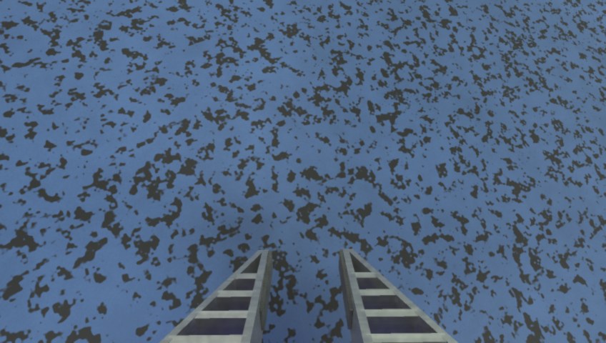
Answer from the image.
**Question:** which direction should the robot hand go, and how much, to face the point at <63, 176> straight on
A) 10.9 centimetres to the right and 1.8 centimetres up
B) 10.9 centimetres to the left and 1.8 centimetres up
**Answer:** B

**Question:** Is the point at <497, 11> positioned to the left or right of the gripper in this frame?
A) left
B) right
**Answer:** B

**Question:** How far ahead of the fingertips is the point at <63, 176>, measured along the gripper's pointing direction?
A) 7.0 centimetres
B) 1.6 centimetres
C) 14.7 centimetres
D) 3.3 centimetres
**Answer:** D

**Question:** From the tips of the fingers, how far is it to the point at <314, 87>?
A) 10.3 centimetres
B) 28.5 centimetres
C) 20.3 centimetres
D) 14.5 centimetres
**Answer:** A

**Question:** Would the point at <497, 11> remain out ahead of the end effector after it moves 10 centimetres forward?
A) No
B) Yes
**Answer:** B

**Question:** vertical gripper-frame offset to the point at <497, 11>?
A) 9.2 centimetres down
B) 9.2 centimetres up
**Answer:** B

